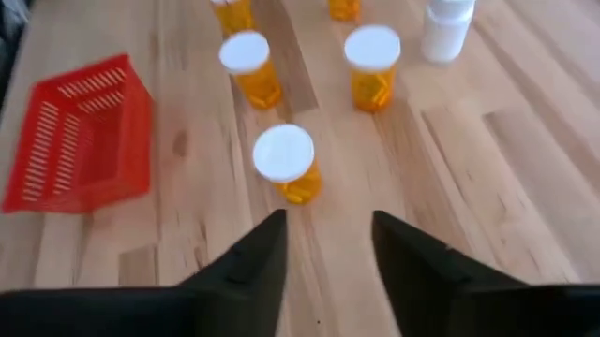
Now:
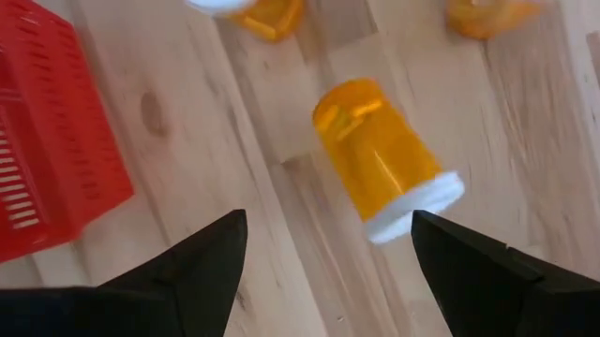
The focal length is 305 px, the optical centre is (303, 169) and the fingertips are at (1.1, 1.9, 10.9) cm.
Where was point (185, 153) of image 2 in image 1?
[193, 166]
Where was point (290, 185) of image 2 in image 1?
[257, 188]
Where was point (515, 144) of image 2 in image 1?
[393, 162]
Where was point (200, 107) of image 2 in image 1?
[211, 140]
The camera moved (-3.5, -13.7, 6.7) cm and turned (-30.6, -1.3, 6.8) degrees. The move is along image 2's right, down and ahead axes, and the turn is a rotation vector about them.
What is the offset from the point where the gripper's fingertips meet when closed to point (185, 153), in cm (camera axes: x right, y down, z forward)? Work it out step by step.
Match in image 1: (193, 166)
Lens distortion: small
Corrected for the turn = (193, 166) rotated by (30.6, 1.3, -6.8) degrees = (174, 2)
Parallax in y = 2 − 153 = -151 px
Pixels from centre = 2 − 169 = -167 px
Depth = (focal length × move down − pixels from centre × move ahead) / parallax = (305 × (-13.7) − (-167) × 6.7) / (-151) = (-4178.5 − (-1118.9)) / (-151) = -3059.6 / (-151) = 20.3 cm
Right of the camera = (x − centre x) × depth / focal length = (185 − 303) × 20.3 / 305 = -7.9 cm
Down from the camera = (y − centre y) × depth / focal length = (153 − 169) × 20.3 / 305 = -1.1 cm
From the fingertips = (right, down, depth) − fingertips = (-7.9, -1.1, 20.3) − (1.1, 1.9, 10.9) = (-9.0, -3.0, 9.4) cm
Between the fingers? no
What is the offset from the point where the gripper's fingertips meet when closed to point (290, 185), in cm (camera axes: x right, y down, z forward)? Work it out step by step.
Match in image 1: (257, 188)
Lens distortion: small
Corrected for the turn = (257, 188) rotated by (30.6, 1.3, -6.8) degrees = (252, 20)
Parallax in y = 20 − 185 = -165 px
Pixels from centre = 20 − 169 = -149 px
Depth = (focal length × move down − pixels from centre × move ahead) / parallax = (305 × (-13.7) − (-149) × 6.7) / (-165) = (-4178.5 − (-998.3)) / (-165) = -3180.2 / (-165) = 19.3 cm
Right of the camera = (x − centre x) × depth / focal length = (290 − 303) × 19.3 / 305 = -0.8 cm
Down from the camera = (y − centre y) × depth / focal length = (185 − 169) × 19.3 / 305 = 1.0 cm
From the fingertips = (right, down, depth) − fingertips = (-0.8, 1.0, 19.3) − (1.1, 1.9, 10.9) = (-1.9, -0.9, 8.4) cm
Between the fingers? no
